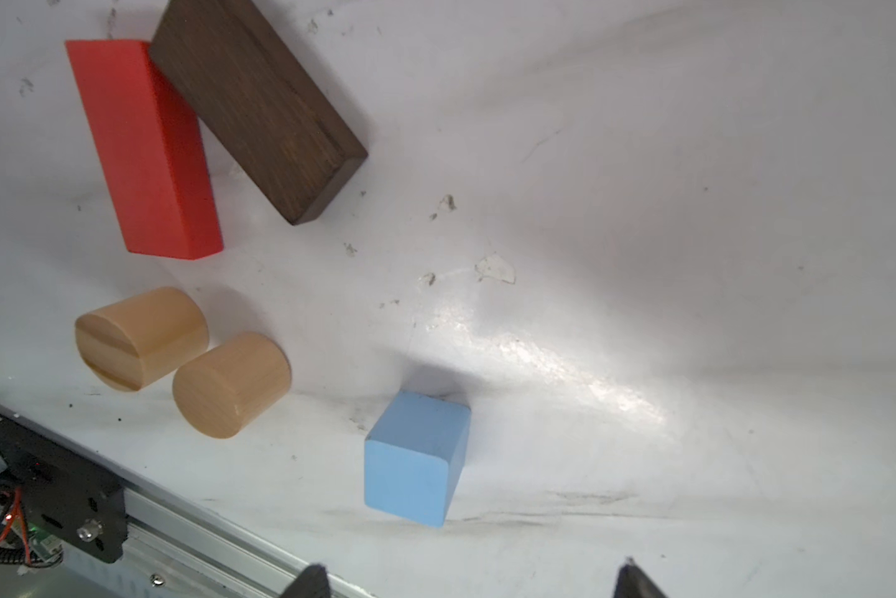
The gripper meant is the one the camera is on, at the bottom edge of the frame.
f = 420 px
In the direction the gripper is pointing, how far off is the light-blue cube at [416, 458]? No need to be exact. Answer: About 5 centimeters along the axis.
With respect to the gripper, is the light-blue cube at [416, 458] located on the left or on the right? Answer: The answer is left.
